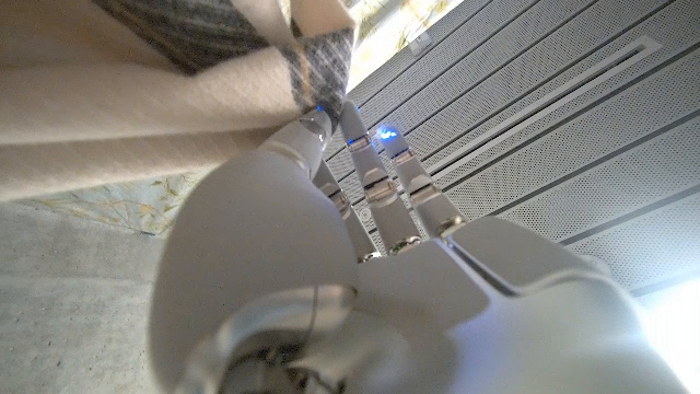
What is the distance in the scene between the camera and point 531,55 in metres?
1.140

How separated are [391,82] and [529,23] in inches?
27.88

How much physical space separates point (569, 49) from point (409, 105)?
0.713 metres

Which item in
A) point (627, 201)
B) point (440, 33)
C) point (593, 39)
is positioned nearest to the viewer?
point (627, 201)

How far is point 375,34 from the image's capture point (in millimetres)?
588

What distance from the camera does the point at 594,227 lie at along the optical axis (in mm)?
911

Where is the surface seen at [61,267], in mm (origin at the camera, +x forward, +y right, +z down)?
(759, -881, 185)

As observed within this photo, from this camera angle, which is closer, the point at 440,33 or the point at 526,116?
the point at 526,116

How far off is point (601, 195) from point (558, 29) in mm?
722

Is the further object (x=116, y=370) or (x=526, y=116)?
(x=526, y=116)

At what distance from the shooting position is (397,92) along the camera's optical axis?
1493 millimetres

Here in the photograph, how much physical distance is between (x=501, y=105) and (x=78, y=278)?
1.761 meters

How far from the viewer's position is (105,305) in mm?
804

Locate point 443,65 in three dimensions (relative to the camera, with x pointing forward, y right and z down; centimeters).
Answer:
(137.0, 55.6, -71.3)

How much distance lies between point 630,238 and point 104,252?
6.092ft

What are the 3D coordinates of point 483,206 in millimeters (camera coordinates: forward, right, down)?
(1100, 629, 13)

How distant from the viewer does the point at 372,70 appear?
25.99 inches

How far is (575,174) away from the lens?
0.963 m

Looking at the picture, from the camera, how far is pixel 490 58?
124.1 cm

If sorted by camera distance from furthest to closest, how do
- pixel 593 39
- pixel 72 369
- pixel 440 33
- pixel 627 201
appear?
pixel 440 33
pixel 593 39
pixel 627 201
pixel 72 369

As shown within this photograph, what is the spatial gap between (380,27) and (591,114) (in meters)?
0.989

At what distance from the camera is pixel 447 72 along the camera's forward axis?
4.448 feet

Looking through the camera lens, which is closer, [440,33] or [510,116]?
[510,116]
